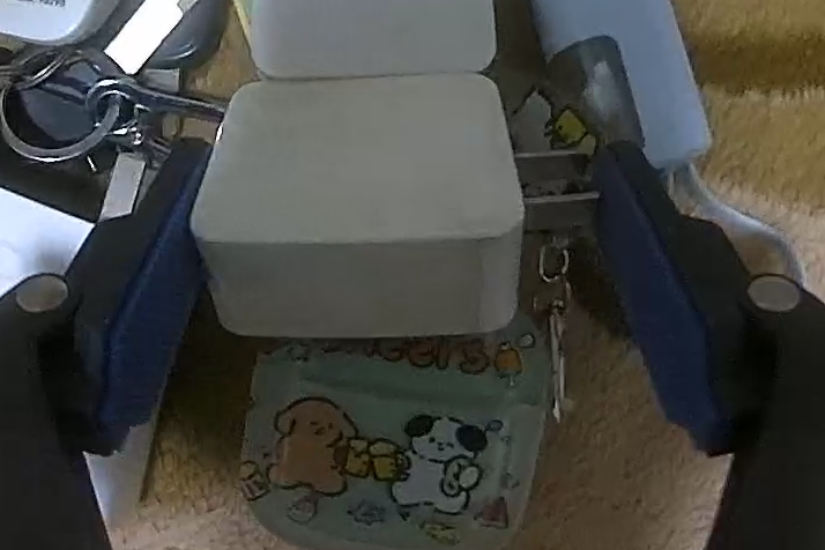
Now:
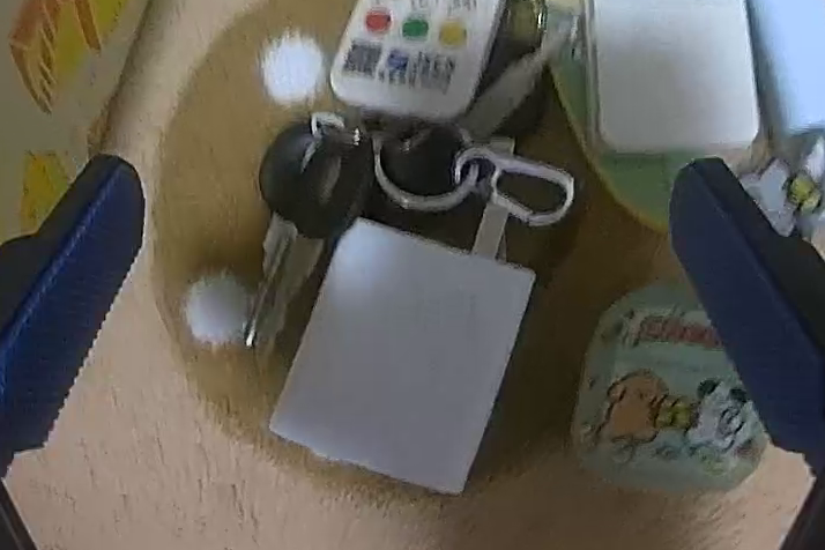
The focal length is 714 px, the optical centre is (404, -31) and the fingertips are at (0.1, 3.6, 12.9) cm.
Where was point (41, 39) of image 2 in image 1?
out of view
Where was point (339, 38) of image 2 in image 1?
out of view
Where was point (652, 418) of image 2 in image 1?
[337, 464]
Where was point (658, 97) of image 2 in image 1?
[338, 4]
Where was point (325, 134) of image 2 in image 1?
out of view
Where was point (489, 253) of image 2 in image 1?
[118, 218]
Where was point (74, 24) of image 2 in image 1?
out of view
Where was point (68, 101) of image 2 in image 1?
out of view
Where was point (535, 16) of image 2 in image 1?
out of view
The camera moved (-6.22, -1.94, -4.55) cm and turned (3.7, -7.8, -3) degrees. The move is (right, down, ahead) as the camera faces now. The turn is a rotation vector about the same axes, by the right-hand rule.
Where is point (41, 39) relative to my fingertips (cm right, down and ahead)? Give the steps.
Match in image 1: out of view, so can't triangulate
Estimated depth ≈ 16.6 cm
Right of the camera ≈ -9.3 cm
Down from the camera ≈ 1.8 cm
Offset = (right, down, depth) − fingertips = (-9.3, 1.8, 16.6) − (0.1, 3.6, 12.9) = (-9.4, -1.8, 3.7) cm
Is that point where the fingertips would close? no
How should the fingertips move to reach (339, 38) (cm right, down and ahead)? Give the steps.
Match in image 1: out of view, so can't triangulate
Estimated depth ≈ 21.8 cm
Right of the camera = (x − centre x) × depth / focal length = (339 − 404) × 21.8 / 714 = -2.0 cm
Down from the camera = (y − centre y) × depth / focal length = (38 − (-31)) × 21.8 / 714 = 2.1 cm
Offset = (right, down, depth) − fingertips = (-2.0, 2.1, 21.8) − (0.1, 3.6, 12.9) = (-2.1, -1.5, 8.9) cm
Is that point where the fingertips would close? no
